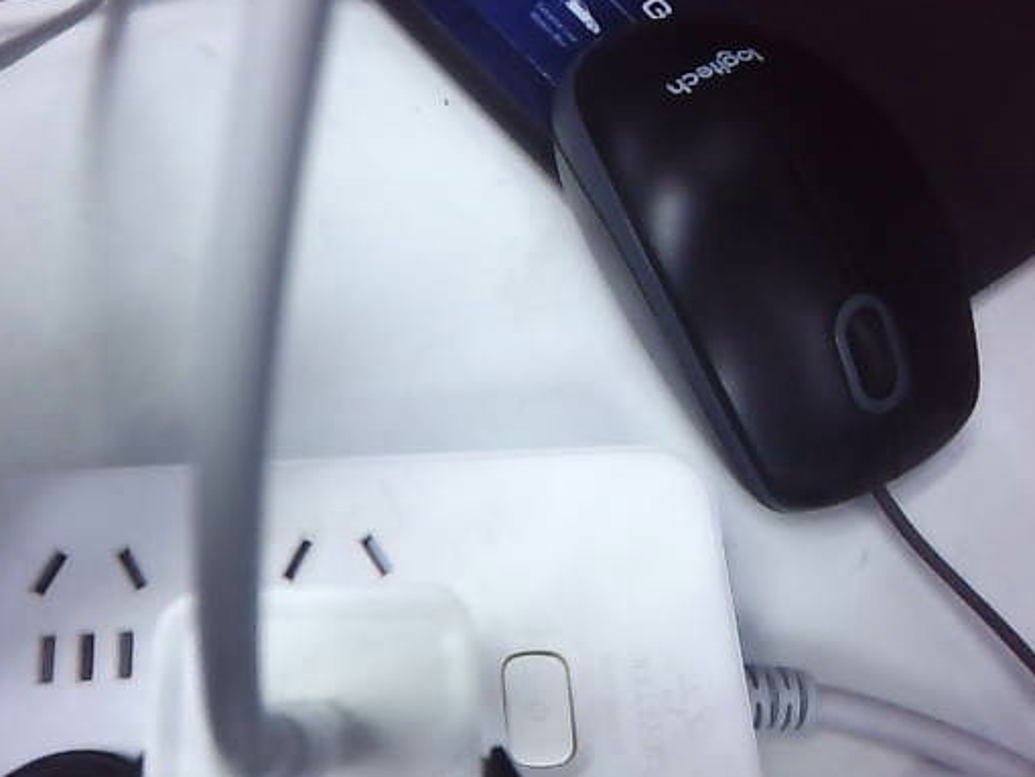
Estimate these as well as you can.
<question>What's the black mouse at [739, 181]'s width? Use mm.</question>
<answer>I'd estimate 60 mm.</answer>
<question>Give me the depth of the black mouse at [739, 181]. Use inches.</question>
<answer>That's 6.8 in.</answer>
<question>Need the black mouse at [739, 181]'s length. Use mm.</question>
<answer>I'd guess 103 mm.</answer>
